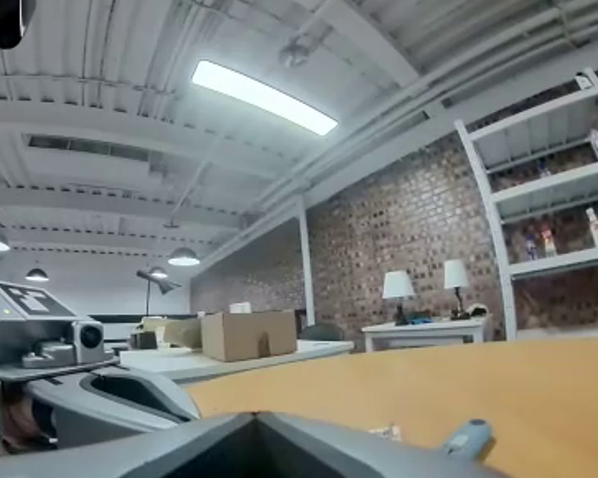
Prompt: Could you estimate how far pixel (386, 282) is from the camera (m)? Just the number.
Response: 1.69

Prompt: Depth to pixel (432, 168), please. Give it in m. Just the number.
Response: 2.36

Prompt: Between pixel (129, 276) and pixel (322, 228), which is nearer the lens?
Response: pixel (322, 228)

Prompt: Give the depth of pixel (363, 198) relative to the camera. Give it in m. Just the number.
Response: 2.95

Prompt: distance from camera to pixel (188, 175) (m)? Just the number.
Response: 3.41

